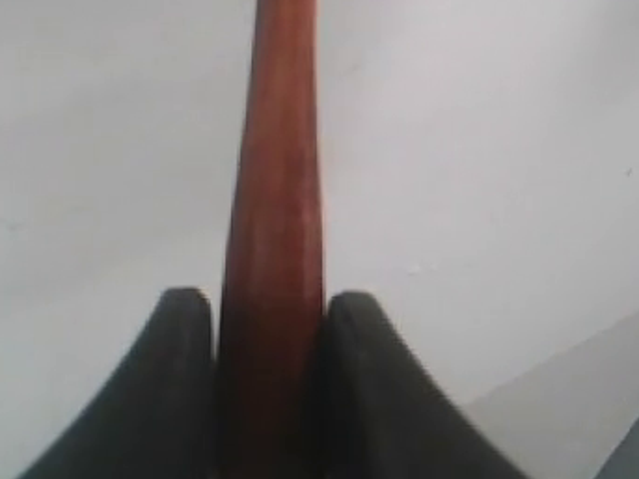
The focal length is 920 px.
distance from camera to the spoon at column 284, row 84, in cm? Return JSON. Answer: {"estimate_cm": 11.1}
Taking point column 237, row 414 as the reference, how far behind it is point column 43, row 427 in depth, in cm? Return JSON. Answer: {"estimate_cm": 20.1}
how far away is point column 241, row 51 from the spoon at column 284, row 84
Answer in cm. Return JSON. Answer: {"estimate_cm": 13.9}
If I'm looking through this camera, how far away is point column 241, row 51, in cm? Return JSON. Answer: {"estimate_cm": 24.5}
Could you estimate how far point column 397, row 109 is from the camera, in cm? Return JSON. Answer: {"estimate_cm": 30.4}
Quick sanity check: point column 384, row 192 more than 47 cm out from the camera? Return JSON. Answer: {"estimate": false}
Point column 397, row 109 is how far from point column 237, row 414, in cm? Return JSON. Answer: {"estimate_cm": 20.4}
